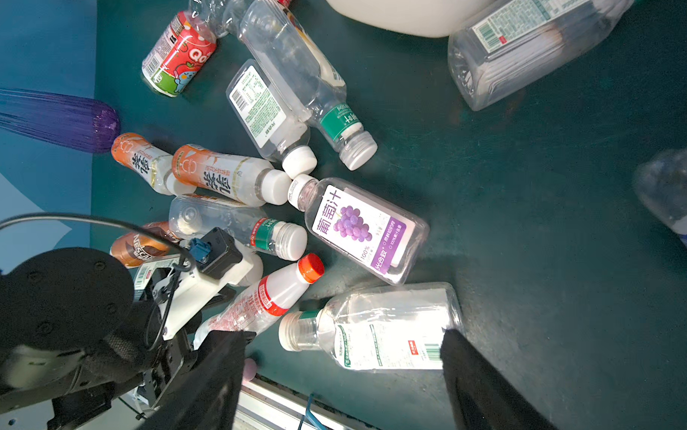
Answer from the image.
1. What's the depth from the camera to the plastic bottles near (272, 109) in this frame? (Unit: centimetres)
30.1 cm
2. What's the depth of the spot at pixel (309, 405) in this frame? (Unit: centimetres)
32.4 cm
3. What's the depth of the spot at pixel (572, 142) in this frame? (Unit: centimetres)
21.5 cm
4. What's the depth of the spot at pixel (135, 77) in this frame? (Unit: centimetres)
50.4 cm
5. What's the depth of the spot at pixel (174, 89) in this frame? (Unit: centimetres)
40.4 cm
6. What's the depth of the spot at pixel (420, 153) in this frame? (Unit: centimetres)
26.8 cm
